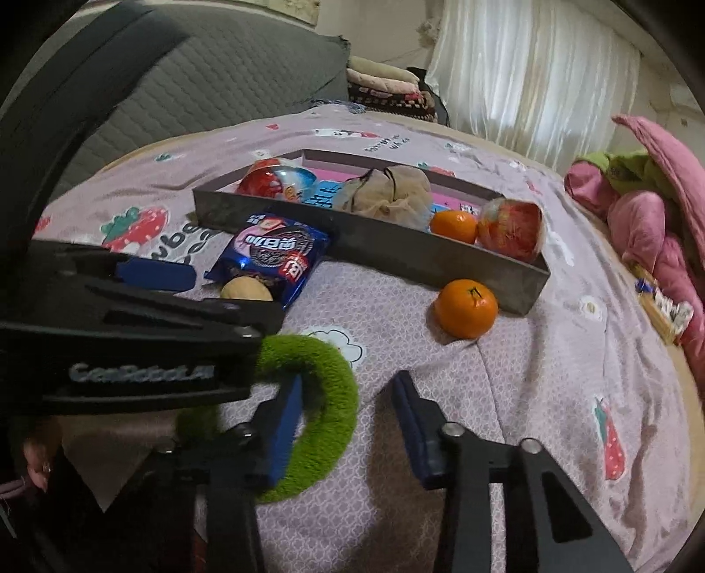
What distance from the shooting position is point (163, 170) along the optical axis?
338 mm

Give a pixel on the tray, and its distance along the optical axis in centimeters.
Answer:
(396, 255), 17.8 centimeters

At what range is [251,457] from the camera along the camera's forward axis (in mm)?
64

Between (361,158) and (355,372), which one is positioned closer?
(355,372)

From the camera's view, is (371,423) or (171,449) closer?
(171,449)

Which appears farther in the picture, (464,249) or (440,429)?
(464,249)

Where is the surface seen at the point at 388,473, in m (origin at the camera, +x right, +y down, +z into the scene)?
(0.015, 0.067, 0.094)

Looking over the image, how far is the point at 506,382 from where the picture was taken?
0.422 ft

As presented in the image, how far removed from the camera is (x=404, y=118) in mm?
1260

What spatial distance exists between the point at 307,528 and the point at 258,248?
0.15m

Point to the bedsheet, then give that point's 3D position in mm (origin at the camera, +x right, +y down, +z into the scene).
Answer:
(528, 396), at (97, 48, 118)

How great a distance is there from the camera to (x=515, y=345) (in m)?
0.15

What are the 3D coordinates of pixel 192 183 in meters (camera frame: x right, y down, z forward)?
(-0.231, -0.183, 0.317)

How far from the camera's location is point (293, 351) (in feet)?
0.38

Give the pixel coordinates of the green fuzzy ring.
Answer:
(328, 396)

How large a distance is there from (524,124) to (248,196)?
2888 millimetres

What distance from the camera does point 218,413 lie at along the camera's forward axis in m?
0.10

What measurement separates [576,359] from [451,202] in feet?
0.80

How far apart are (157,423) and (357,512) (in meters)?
0.10

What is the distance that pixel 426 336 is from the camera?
0.494ft
